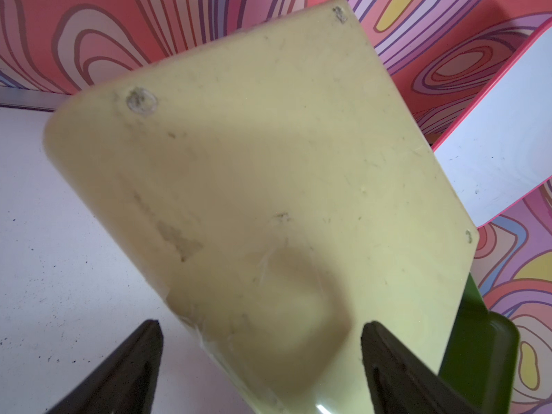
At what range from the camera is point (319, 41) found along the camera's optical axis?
0.433 ft

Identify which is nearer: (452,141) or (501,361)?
(501,361)

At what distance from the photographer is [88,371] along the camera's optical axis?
223 mm

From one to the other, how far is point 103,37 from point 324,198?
275 millimetres

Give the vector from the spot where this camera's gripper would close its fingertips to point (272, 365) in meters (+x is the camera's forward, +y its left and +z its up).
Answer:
(-0.011, -0.002, -0.005)

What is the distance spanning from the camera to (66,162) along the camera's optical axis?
7.0 centimetres

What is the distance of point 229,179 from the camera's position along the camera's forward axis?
8.9 centimetres

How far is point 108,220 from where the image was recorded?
0.074 metres

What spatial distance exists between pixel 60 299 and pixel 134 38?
10.18 inches

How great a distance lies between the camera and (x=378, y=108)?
0.487 ft

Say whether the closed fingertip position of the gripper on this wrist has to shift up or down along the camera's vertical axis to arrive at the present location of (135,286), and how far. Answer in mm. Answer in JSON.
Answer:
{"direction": "down", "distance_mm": 34}

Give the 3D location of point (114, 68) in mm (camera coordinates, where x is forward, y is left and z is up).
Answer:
(258, 186, 149)

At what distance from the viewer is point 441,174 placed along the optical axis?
6.89 inches

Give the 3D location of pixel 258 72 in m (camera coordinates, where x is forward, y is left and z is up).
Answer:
(0.106, 0.008, 0.059)

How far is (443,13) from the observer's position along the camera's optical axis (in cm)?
28.2

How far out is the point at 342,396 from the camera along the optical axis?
0.315ft

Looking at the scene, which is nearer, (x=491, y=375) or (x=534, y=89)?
(x=491, y=375)

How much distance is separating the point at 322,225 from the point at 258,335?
51mm

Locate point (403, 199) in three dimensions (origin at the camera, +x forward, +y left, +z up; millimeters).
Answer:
(144, -78, 4)

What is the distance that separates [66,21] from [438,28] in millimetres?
414

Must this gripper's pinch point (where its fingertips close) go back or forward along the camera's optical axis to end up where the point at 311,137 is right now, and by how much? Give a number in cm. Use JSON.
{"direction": "forward", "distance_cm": 2.0}

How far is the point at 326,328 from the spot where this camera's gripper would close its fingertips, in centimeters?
2.4

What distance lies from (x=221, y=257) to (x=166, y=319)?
23.4 centimetres

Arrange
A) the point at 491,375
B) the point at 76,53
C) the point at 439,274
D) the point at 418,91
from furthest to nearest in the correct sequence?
the point at 418,91 > the point at 76,53 > the point at 491,375 > the point at 439,274

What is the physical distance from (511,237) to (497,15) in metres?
0.452

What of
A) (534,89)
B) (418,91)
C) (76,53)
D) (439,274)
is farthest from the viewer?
(418,91)

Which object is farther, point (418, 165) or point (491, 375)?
point (491, 375)
